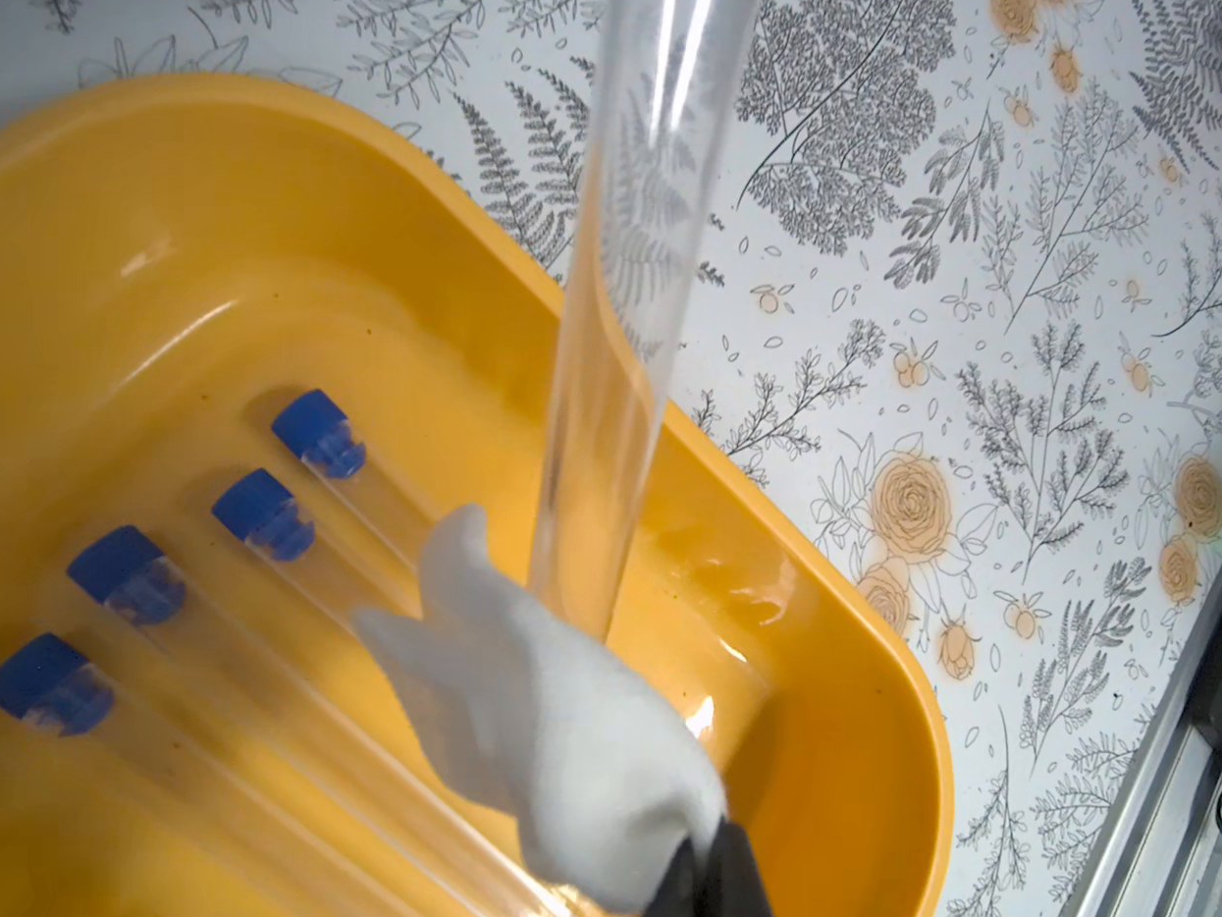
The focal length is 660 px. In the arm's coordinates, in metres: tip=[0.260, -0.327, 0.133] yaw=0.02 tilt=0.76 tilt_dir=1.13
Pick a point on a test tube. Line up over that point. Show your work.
Test tube: pixel (48, 688)
Going straight down, the gripper lands at: (551, 734)
Offset right in the picture: about -0.111 m
Offset up in the picture: about 0.017 m
Picture right, in the arm's axes = (cos(yaw), sin(yaw)) = (cos(0.02), sin(0.02)) = (1.000, 0.020)
Picture up, in the arm's axes = (-sin(yaw), cos(yaw)) = (-0.020, 1.000)
Move = offset right * picture right + offset up * picture up = -0.111 * (1.000, 0.020) + 0.017 * (-0.020, 1.000) = (-0.111, 0.015) m
New position = tip + move = (0.260, -0.327) + (-0.111, 0.015) = (0.149, -0.312) m
Distance to move = sqrt((-0.111)^2 + 0.015^2) = 0.112 m
Lined up before the move (within 0.02 m)? 0.112 >= 0.02, so no
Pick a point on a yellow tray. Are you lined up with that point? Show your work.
Yellow tray: pixel (28, 356)
Going straight down, the gripper lands at: (551, 734)
Offset right in the picture: about -0.118 m
Offset up in the picture: about 0.081 m
Picture right, in the arm's axes = (cos(yaw), sin(yaw)) = (cos(0.02), sin(0.02)) = (1.000, 0.020)
Picture up, in the arm's axes = (-sin(yaw), cos(yaw)) = (-0.020, 1.000)
Move = offset right * picture right + offset up * picture up = -0.118 * (1.000, 0.020) + 0.081 * (-0.020, 1.000) = (-0.120, 0.079) m
New position = tip + move = (0.260, -0.327) + (-0.120, 0.079) = (0.140, -0.248) m
Distance to move = sqrt((-0.120)^2 + 0.079^2) = 0.144 m
Lined up (within 0.02 m)? 0.144 >= 0.02, so no
